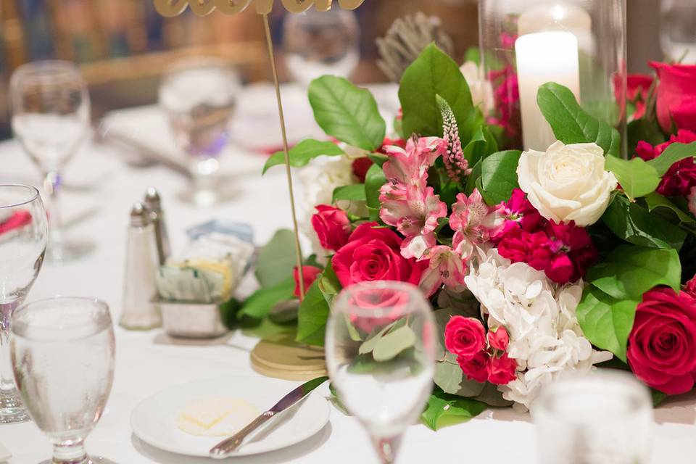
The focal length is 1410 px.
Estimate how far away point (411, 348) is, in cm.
83.0
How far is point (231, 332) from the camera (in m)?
1.162
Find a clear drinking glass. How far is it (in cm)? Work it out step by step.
Position in the image: (51, 133)
Edges: (44, 61), (63, 260)
Apparent span = sqrt((63 - 44)^2 + (260 - 61)^2) = 200 px
Real span: about 19.9 cm
Distance = focal length * real span / apparent span = 1410 * 19.9 / 200 = 140.3 cm
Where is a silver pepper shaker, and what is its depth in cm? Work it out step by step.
Position in the image: (141, 274)
Edges: (141, 203), (141, 329)
Apparent span = 329 - 203 = 126 px
Real span: about 10.6 cm
Distance = focal length * real span / apparent span = 1410 * 10.6 / 126 = 118.6 cm
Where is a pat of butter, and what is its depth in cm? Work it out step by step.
Position in the image: (216, 417)
Edges: (177, 420), (259, 412)
Apparent span = sqrt((259 - 177)^2 + (420 - 412)^2) = 82 px
Real span: about 5.7 cm
Distance = focal length * real span / apparent span = 1410 * 5.7 / 82 = 98.0 cm
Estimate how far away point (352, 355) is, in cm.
83.5
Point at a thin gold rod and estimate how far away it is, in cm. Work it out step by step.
Position in the image: (285, 149)
Edges: (267, 14), (302, 297)
Apparent span = sqrt((302 - 267)^2 + (297 - 14)^2) = 285 px
Real span: about 21.7 cm
Distance = focal length * real span / apparent span = 1410 * 21.7 / 285 = 107.4 cm
